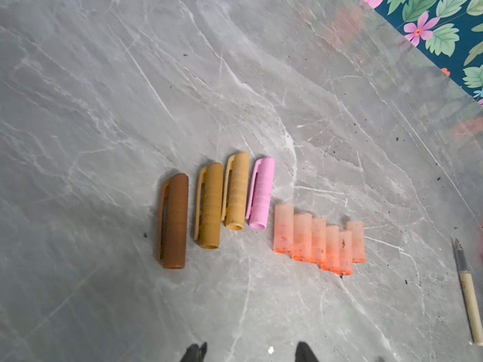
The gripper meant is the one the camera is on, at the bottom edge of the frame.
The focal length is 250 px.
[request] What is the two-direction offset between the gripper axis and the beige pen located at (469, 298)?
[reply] right: 272mm / down: 137mm
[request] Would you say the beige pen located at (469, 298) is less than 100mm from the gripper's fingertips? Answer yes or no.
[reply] no
